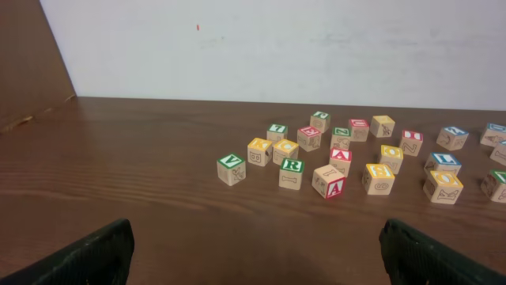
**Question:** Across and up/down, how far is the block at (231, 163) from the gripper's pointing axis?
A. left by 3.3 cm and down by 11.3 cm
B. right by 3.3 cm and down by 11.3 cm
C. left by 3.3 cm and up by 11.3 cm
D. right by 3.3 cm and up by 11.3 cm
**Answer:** A.

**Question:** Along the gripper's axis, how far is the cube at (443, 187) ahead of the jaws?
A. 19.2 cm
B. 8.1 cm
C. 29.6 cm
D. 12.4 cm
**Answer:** A.

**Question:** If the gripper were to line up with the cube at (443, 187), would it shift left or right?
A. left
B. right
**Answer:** B.

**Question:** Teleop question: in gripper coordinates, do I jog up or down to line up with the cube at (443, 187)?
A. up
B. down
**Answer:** B.

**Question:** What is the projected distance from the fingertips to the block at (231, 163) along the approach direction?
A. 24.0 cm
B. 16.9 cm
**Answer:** A.

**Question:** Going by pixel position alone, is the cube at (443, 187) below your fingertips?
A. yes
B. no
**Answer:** B.

